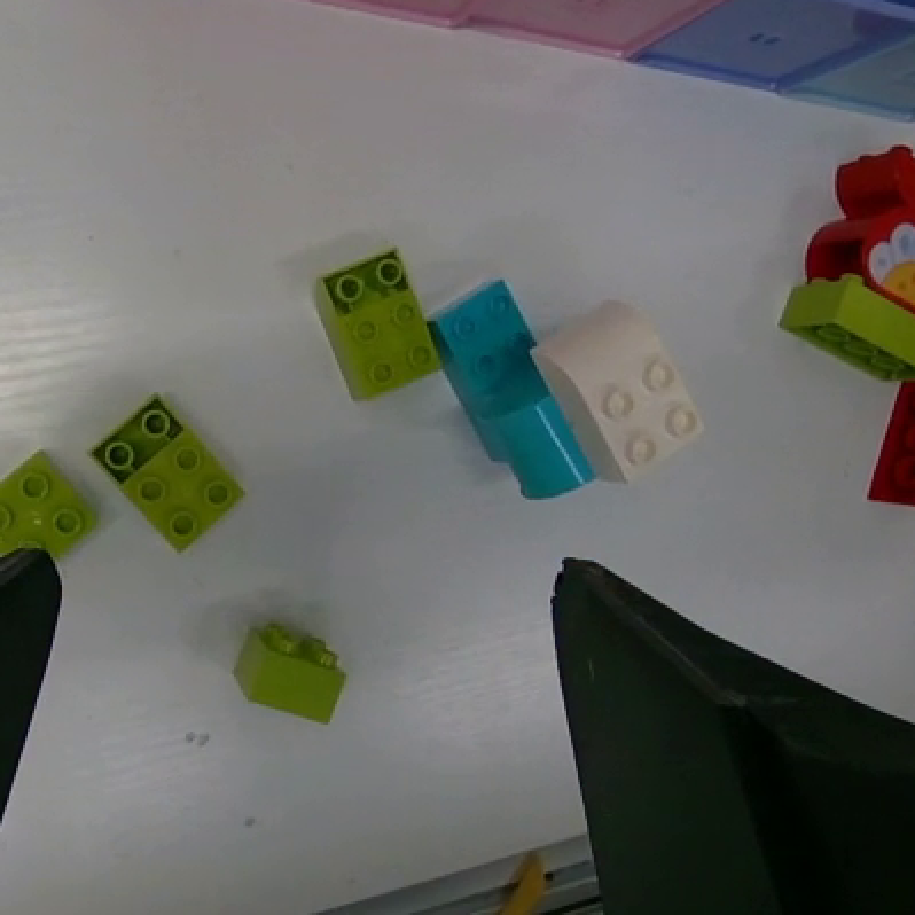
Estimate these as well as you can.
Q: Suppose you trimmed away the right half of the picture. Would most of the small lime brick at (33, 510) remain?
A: Yes
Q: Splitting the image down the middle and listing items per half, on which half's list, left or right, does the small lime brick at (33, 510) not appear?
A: Right
